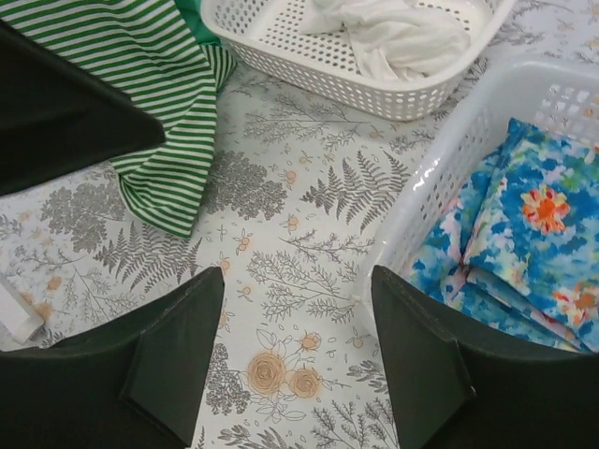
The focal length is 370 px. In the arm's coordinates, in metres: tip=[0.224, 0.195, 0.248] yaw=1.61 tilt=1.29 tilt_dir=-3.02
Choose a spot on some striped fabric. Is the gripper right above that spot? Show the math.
Striped fabric: at (136, 44)
Where the gripper would land: (366, 339)
Offset right in the picture ≈ -0.210 m
Offset up in the picture ≈ 0.297 m
Picture right, in the arm's axes = (cos(yaw), sin(yaw)) = (cos(1.61), sin(1.61)) = (-0.039, 0.999)
Picture up, in the arm's axes = (-sin(yaw), cos(yaw)) = (-0.999, -0.039)
Move = offset right × picture right + offset up × picture up = -0.210 × (-0.039, 0.999) + 0.297 × (-0.999, -0.039) = (-0.289, -0.221) m
Target = tip + move = (0.224, 0.195) + (-0.289, -0.221) = (-0.065, -0.026) m
Distance to move = √((-0.289)² + (-0.221)²) = 0.364 m
Lined up (within 0.02 m)? 0.364 ≥ 0.02, so no
